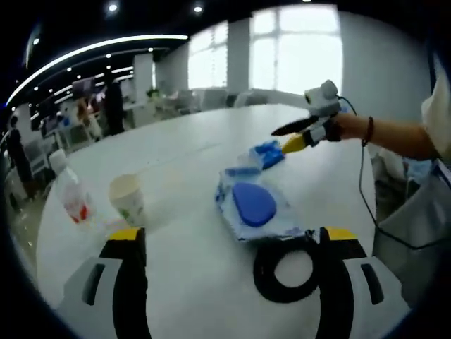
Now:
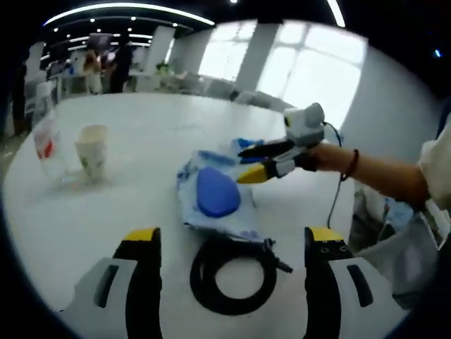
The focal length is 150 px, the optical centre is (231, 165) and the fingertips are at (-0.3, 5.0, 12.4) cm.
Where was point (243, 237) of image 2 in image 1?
[288, 235]
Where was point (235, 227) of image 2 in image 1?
[279, 228]
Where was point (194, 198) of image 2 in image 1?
[237, 215]
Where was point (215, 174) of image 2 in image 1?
[247, 187]
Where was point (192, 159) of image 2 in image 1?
[222, 180]
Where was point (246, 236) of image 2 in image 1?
[291, 234]
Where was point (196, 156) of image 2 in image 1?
[225, 175]
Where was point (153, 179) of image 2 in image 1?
[194, 208]
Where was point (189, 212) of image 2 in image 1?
[239, 228]
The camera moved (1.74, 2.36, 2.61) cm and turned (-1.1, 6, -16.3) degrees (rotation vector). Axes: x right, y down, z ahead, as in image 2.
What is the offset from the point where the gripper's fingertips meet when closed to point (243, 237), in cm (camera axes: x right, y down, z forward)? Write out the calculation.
Match in image 1: (288, 235)
Lens distortion: too large to triangulate
Depth by eye ≈ 16.1 cm
Right of the camera ≈ 1.4 cm
Down from the camera ≈ 8.4 cm
Offset = (right, down, depth) − fingertips = (1.4, 8.4, 16.1) − (-0.3, 5.0, 12.4) = (1.7, 3.4, 3.7) cm
Between the fingers? no
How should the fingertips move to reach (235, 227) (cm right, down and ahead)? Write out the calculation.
Match in image 1: (279, 228)
Lens distortion: small
Corrected for the turn = (279, 228) rotated by (1.1, -6, 16.3) degrees = (244, 232)
Disparity in x = 244 − 235 = 9 px, too small to triangulate
Depth by eye ≈ 18.5 cm
Right of the camera ≈ 0.6 cm
Down from the camera ≈ 8.0 cm
Offset = (right, down, depth) − fingertips = (0.6, 8.0, 18.5) − (-0.3, 5.0, 12.4) = (0.9, 3.0, 6.1) cm
Between the fingers? no
